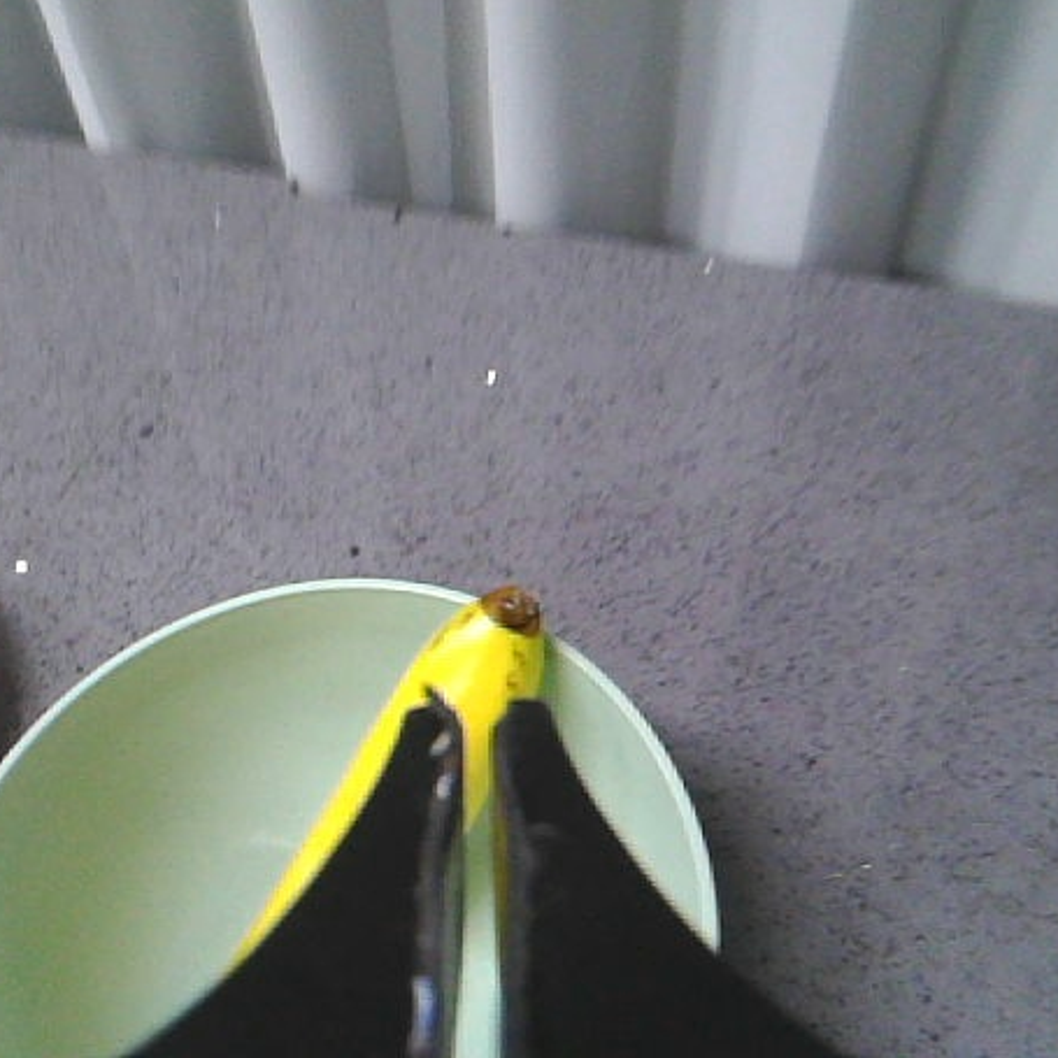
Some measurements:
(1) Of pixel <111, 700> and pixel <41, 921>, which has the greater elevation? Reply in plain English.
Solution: Pixel <111, 700> is higher.
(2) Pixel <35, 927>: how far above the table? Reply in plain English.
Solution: Its height is 6.4 centimetres.
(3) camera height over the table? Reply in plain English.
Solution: It's 36.6 centimetres up.
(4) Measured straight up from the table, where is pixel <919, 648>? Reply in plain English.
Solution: Its height is 0.0 centimetres.
